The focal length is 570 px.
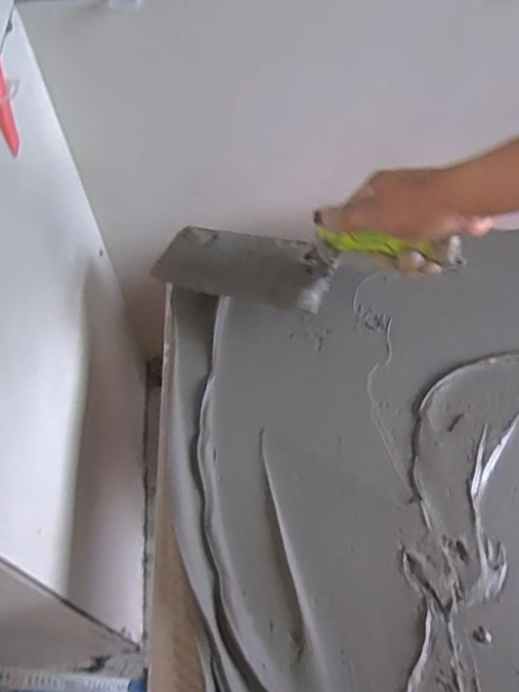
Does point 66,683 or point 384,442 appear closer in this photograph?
point 384,442

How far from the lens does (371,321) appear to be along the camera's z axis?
58.4 centimetres

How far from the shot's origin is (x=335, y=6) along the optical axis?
0.553 meters

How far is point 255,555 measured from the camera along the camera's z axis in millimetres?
455

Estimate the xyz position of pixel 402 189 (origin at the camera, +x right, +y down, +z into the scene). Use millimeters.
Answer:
(110, -119, 434)

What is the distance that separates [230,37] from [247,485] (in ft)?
1.453

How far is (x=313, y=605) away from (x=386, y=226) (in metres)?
0.300

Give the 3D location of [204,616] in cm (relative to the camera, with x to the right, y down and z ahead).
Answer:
(-4.1, 20.5, 43.3)

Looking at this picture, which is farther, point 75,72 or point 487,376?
point 75,72

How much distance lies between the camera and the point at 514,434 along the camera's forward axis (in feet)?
1.663

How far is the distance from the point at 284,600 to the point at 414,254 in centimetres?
29.2

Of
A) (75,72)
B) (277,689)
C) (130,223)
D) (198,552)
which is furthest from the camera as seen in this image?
(130,223)

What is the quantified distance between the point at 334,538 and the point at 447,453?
0.125 m

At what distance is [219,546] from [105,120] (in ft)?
1.588

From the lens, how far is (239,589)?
440 millimetres

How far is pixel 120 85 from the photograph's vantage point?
0.627 meters

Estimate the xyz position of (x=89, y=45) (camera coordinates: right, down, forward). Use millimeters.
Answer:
(-167, -296, 583)

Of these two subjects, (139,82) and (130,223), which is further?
(130,223)

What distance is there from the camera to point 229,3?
1.814ft

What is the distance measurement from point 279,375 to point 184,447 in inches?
4.37

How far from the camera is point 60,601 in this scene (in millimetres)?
490

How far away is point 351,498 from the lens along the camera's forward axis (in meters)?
0.475

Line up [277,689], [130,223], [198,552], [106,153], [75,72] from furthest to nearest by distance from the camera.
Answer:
[130,223] → [106,153] → [75,72] → [198,552] → [277,689]
